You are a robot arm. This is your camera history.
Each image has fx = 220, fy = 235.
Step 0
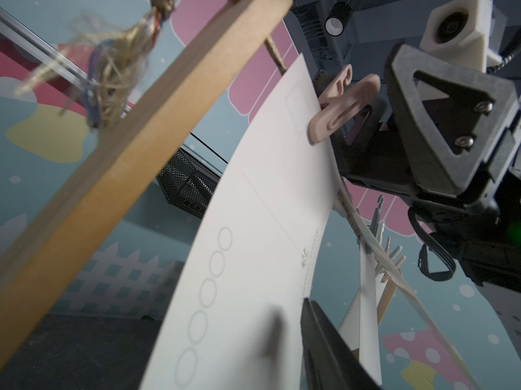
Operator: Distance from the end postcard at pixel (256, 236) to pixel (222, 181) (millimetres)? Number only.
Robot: 27
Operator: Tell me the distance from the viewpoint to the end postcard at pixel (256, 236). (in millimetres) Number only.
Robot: 88
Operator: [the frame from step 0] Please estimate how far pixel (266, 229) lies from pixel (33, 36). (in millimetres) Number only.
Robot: 487
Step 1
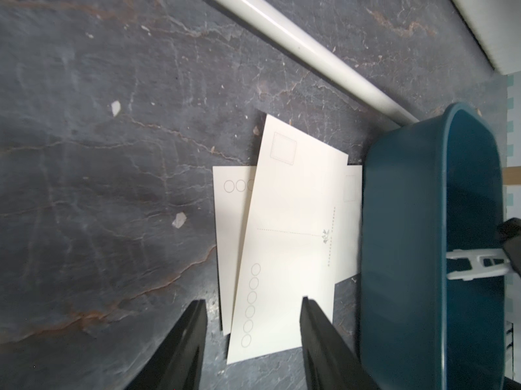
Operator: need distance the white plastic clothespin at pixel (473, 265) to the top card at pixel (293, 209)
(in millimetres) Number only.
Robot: 181
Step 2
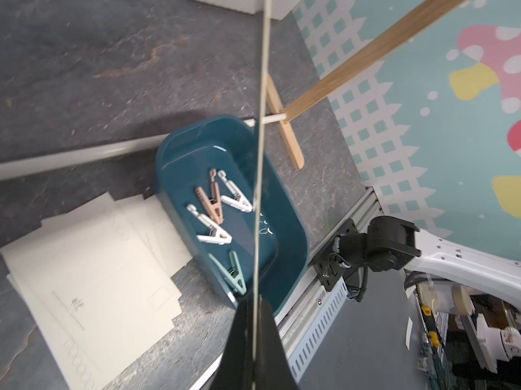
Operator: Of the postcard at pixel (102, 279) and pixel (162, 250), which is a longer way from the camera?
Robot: pixel (162, 250)
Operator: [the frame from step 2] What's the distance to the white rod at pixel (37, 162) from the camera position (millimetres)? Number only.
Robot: 191
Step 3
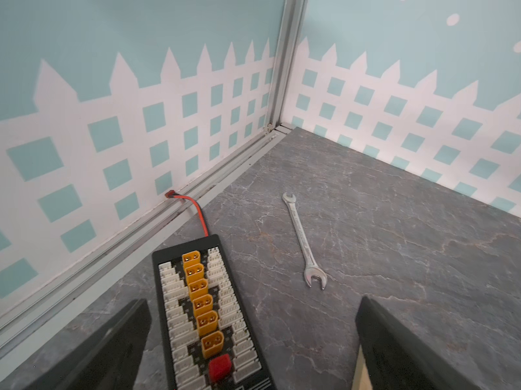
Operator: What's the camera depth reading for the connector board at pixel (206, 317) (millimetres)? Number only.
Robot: 170
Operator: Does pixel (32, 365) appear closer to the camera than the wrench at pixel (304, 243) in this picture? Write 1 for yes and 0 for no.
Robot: 1
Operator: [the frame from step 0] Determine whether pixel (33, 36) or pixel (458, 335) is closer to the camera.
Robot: pixel (33, 36)
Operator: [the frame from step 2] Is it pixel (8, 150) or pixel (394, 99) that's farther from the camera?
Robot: pixel (394, 99)
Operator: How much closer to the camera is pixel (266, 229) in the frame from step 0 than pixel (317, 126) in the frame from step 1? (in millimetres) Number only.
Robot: 80
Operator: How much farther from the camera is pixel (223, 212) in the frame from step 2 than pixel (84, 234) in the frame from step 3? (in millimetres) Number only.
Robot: 94
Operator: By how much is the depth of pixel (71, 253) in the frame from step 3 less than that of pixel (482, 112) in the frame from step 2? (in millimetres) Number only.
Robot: 288
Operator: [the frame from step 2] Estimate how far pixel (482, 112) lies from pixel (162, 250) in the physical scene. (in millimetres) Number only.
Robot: 724
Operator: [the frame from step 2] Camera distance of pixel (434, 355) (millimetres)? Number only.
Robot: 679
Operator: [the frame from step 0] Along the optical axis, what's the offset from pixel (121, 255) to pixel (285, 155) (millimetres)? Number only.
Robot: -437
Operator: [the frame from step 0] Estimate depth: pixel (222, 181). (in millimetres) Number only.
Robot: 75
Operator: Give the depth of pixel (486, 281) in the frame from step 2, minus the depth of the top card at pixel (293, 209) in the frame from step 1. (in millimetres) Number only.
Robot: 213
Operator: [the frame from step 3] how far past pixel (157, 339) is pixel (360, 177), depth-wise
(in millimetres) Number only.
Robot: 216
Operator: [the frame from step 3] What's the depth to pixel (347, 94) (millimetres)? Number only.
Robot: 452
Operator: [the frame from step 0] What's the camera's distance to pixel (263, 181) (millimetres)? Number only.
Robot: 93
